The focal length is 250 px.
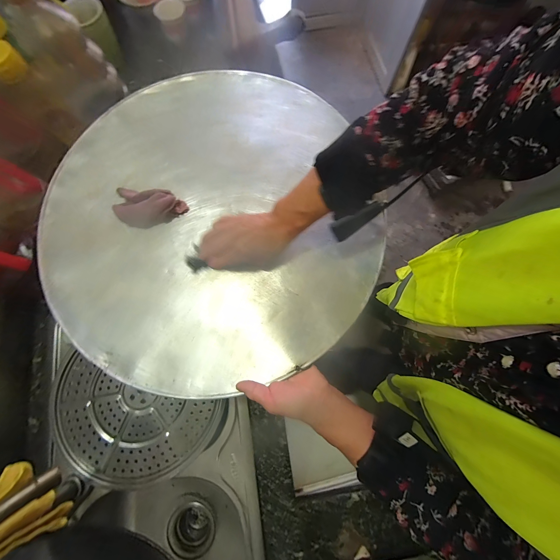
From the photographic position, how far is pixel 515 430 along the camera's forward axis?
17.1 cm

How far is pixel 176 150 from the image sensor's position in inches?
17.82

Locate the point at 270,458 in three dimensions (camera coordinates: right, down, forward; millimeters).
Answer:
(-17, 332, 458)

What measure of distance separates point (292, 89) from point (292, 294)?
396 mm

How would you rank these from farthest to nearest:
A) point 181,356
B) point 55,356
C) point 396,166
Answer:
point 55,356, point 181,356, point 396,166

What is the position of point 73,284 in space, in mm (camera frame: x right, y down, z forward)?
(-332, 8, 396)

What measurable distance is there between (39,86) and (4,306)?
1.381 feet

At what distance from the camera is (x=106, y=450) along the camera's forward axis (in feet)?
1.531

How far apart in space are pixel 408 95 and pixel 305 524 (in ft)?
2.117

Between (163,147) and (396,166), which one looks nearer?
(396,166)

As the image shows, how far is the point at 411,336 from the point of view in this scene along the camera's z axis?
326 mm

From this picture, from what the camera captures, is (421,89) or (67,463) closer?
(421,89)

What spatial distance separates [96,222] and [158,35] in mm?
702

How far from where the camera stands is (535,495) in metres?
0.158

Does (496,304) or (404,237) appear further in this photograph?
(404,237)

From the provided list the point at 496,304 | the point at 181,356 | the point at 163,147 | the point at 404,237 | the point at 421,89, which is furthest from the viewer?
the point at 404,237

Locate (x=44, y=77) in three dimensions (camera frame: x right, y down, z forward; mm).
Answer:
(-417, -358, 437)

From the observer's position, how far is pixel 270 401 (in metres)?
0.317

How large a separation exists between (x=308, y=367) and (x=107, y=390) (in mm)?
414

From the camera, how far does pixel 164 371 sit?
36.4 centimetres

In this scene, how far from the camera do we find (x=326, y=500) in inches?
17.47

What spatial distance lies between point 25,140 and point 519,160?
73.9cm

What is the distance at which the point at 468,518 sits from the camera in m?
0.239
